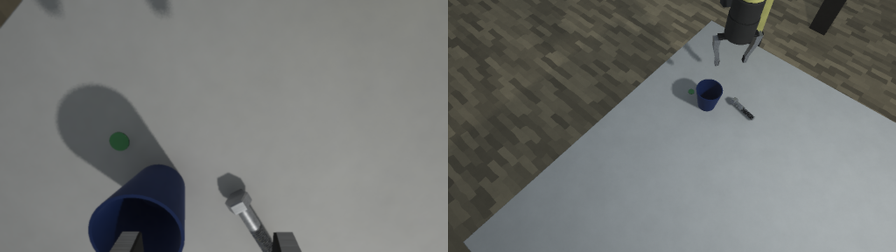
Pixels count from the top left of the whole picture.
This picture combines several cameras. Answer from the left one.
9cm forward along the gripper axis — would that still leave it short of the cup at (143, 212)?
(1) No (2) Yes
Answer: 2
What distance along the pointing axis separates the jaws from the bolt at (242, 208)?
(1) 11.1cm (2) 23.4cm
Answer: 1
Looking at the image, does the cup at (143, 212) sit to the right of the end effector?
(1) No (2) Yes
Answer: 1
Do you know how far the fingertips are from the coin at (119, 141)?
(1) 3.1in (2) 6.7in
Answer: 2
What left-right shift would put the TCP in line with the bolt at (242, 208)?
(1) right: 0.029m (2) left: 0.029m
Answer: 1
